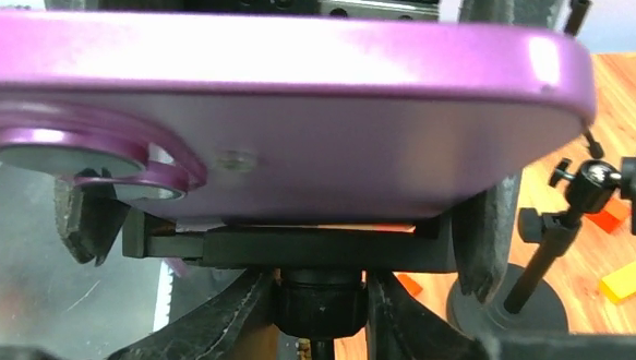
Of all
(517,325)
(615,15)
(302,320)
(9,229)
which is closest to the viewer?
(302,320)

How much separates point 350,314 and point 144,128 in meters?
0.08

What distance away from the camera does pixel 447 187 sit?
7.0cm

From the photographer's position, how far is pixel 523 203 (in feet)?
1.73

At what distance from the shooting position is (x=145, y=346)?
7.7 centimetres

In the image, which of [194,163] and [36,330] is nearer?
[194,163]

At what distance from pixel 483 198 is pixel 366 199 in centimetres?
2.2

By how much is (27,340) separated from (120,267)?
97mm

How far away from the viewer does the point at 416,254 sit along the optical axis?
11.0 cm

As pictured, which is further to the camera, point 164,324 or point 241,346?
point 164,324

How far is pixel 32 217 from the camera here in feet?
1.67

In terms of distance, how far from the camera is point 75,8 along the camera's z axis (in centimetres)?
8.5

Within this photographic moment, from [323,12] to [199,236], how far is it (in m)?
0.08

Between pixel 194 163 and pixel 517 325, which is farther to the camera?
pixel 517 325

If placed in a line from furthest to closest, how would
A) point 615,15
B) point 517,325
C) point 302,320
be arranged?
point 615,15 → point 517,325 → point 302,320

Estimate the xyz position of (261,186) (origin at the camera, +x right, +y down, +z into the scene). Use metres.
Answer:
(-0.008, 0.001, 0.071)

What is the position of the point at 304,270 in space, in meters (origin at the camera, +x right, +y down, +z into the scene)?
(-0.003, 0.022, 0.115)

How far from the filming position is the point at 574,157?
578mm

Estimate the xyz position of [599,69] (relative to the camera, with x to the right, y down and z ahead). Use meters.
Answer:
(0.437, -0.172, 0.711)

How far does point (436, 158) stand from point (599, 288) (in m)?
0.49

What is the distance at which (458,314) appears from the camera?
0.42 meters

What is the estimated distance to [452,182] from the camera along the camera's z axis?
0.07 m
